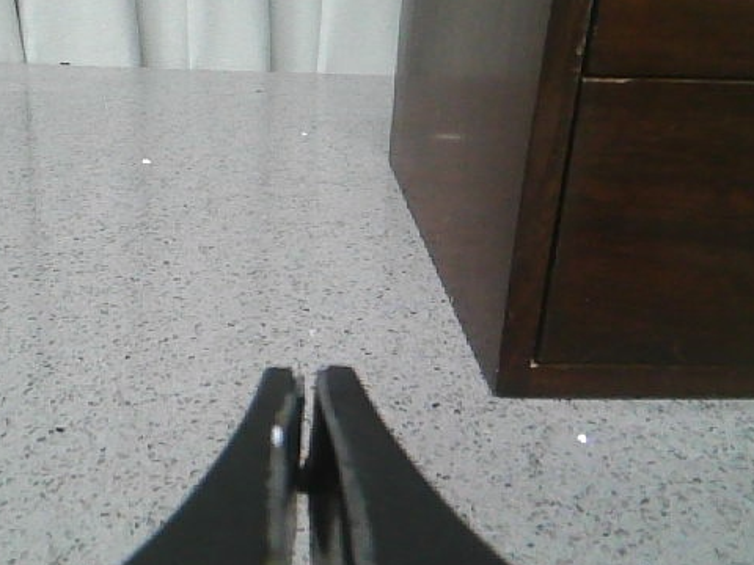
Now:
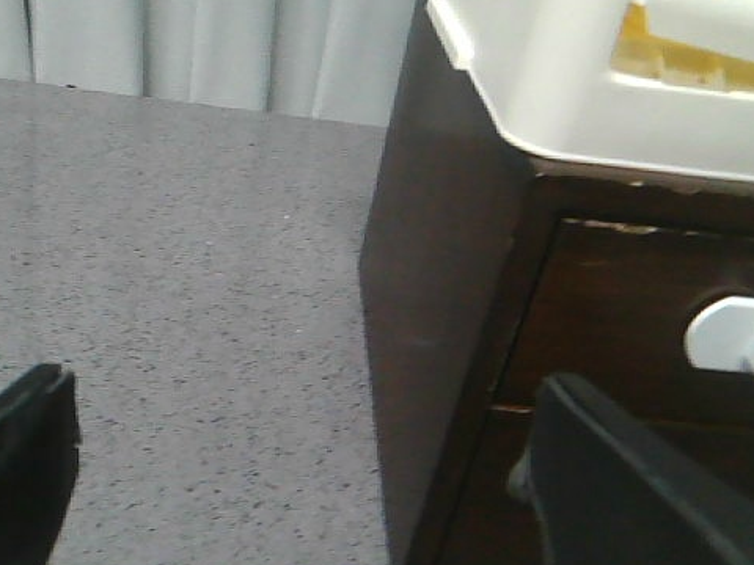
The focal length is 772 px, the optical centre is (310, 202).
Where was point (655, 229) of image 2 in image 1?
out of view
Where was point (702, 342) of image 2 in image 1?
out of view
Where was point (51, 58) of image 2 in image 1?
[42, 41]
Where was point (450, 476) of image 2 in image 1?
[542, 194]
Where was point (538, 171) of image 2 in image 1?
out of view
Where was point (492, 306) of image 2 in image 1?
out of view
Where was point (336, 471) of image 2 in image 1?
[399, 303]
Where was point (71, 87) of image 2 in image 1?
[65, 64]
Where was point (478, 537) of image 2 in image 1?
[584, 284]
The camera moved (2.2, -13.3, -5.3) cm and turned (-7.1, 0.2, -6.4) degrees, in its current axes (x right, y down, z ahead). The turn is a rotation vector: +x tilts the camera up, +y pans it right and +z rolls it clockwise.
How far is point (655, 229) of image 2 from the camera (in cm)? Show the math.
Match in image 1: out of view, so can't triangulate
Estimated depth ≈ 24.7 cm
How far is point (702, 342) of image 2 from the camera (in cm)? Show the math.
Match in image 1: out of view, so can't triangulate
Estimated depth ≈ 26.5 cm
